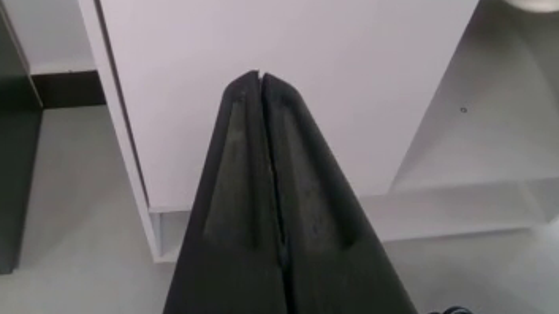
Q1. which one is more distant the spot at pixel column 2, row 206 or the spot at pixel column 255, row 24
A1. the spot at pixel column 2, row 206

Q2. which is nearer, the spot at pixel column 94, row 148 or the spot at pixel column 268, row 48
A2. the spot at pixel column 268, row 48

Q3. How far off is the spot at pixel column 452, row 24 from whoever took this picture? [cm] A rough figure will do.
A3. 36 cm

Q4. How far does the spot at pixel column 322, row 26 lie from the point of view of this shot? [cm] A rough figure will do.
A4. 34 cm

